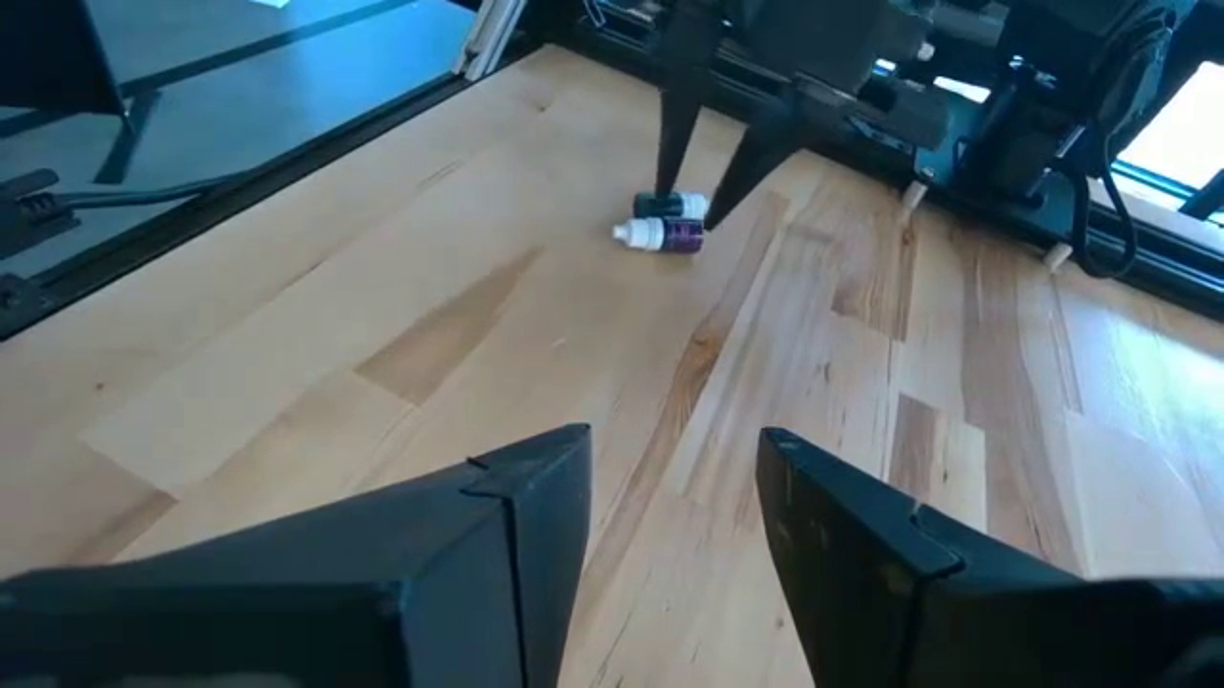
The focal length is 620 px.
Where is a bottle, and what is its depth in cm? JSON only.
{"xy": [670, 236], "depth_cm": 32.9}
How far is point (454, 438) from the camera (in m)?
0.229
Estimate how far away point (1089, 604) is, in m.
0.040
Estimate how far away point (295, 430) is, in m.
0.216
